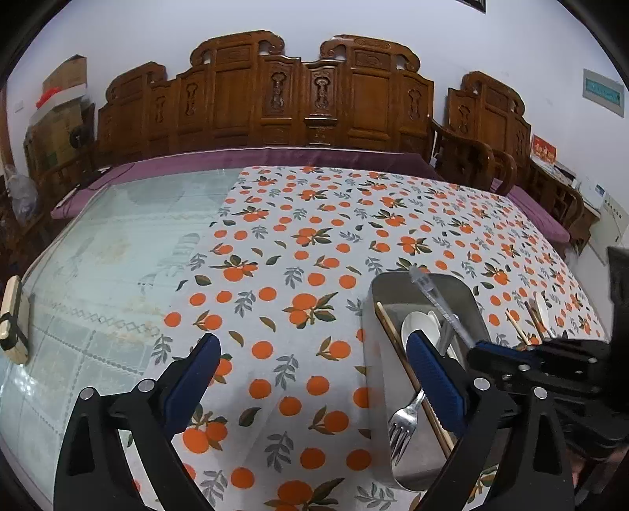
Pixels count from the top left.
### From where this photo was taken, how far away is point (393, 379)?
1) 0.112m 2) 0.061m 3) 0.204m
3) 0.204m

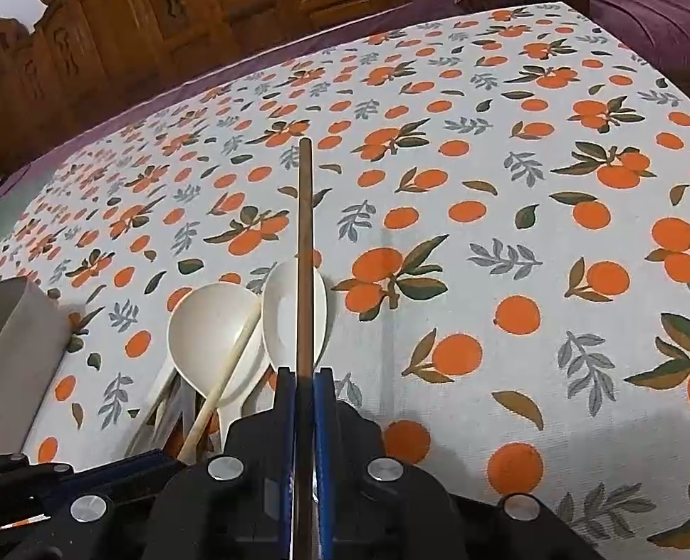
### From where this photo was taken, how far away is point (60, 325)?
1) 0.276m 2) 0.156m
1) 0.276m

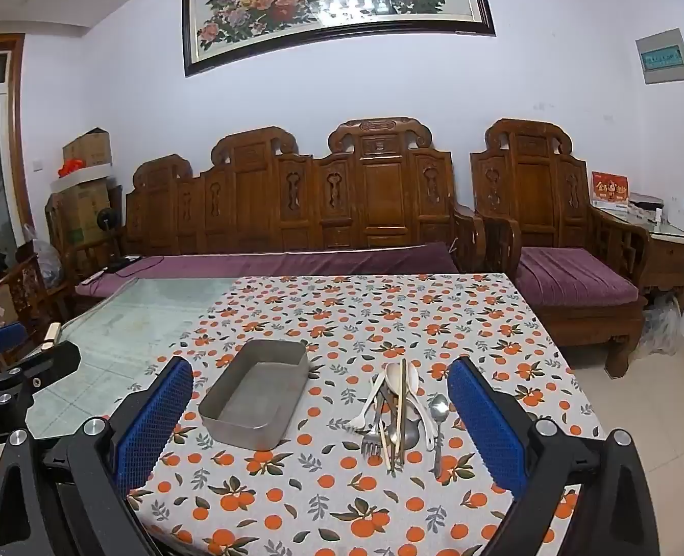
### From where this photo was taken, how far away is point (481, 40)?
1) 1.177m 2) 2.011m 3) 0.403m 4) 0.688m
1) 1.177m

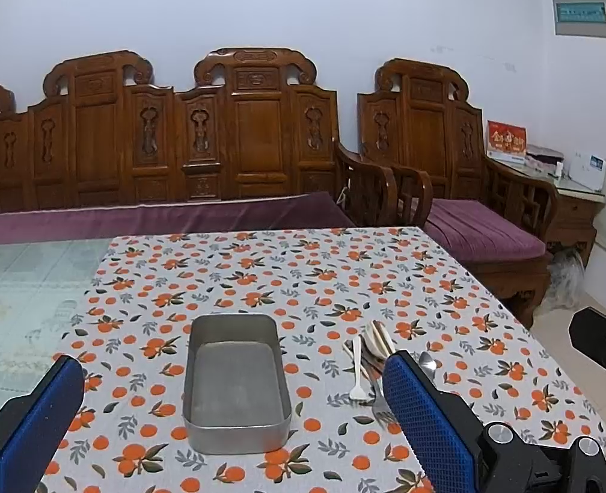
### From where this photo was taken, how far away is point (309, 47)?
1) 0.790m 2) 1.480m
2) 1.480m

